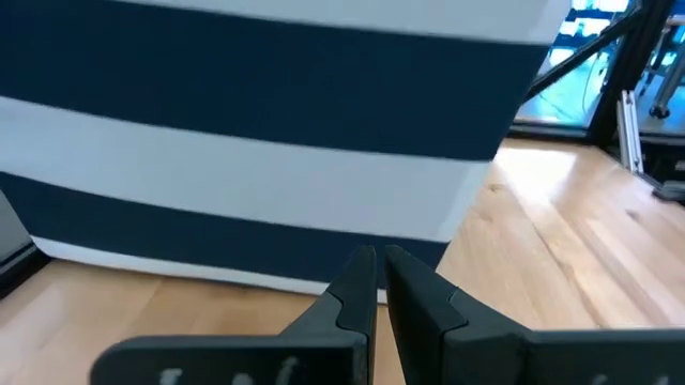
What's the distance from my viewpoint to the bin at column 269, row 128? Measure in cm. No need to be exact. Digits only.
18

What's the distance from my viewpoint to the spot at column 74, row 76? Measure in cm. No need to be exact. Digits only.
17

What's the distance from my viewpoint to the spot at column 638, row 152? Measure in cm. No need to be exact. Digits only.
59

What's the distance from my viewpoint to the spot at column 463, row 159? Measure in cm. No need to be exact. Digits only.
19

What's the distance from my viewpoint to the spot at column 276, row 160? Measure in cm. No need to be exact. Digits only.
20

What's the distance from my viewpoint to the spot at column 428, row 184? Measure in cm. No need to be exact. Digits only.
20

